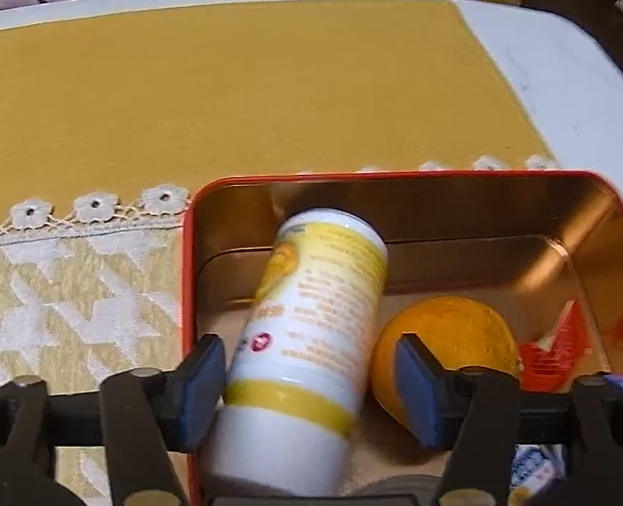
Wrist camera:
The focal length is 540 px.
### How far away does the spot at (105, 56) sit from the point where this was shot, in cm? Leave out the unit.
30.7

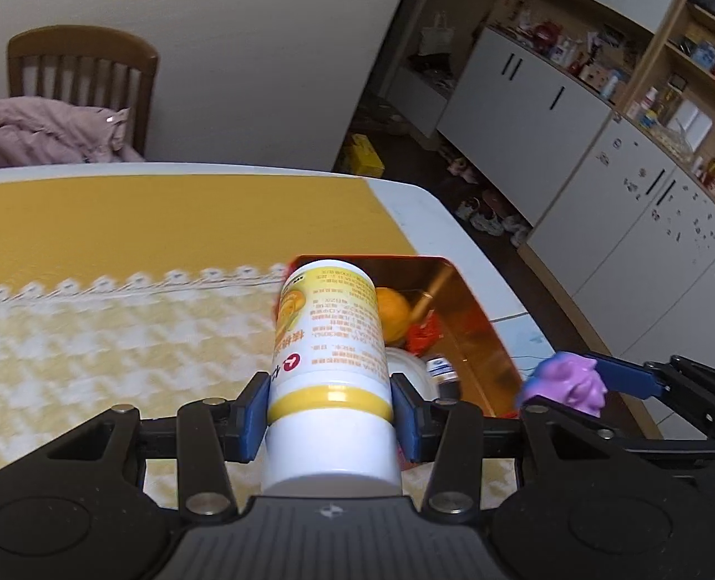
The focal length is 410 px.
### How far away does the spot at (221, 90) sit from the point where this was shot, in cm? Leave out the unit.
104.8

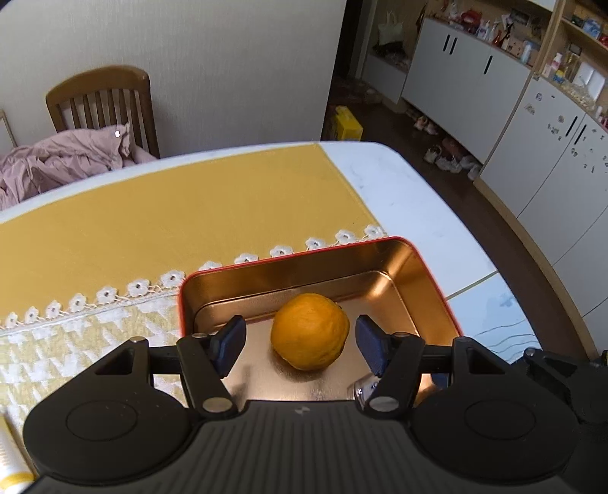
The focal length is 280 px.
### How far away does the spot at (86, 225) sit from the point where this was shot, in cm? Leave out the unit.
26.2

